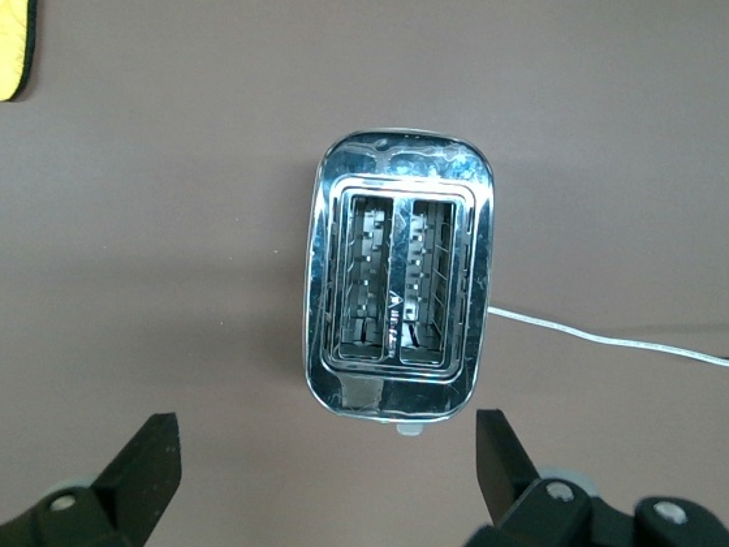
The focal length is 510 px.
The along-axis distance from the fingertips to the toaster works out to 26.0 centimeters.
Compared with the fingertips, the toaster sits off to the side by 4.6 centimeters to the right.
